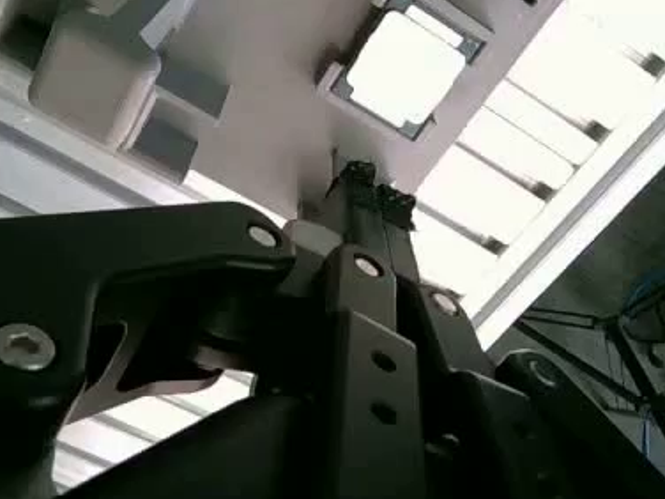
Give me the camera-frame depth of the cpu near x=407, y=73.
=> 32.0 centimeters.
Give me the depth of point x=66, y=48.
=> 18.7 centimeters.
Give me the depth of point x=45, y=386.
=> 7.2 centimeters.
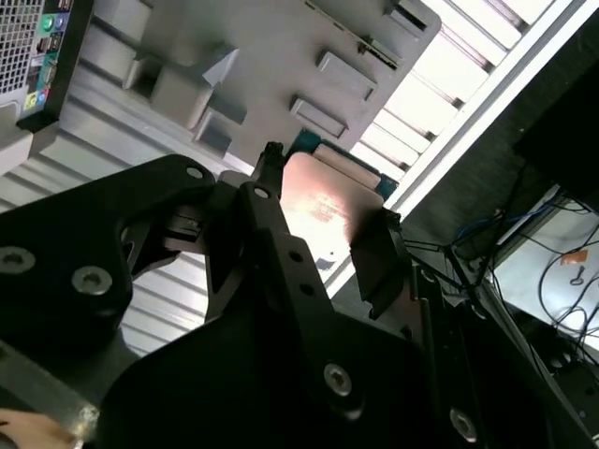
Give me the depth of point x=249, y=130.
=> 37.0 centimeters.
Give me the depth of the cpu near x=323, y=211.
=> 14.7 centimeters.
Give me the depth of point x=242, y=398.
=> 6.1 centimeters.
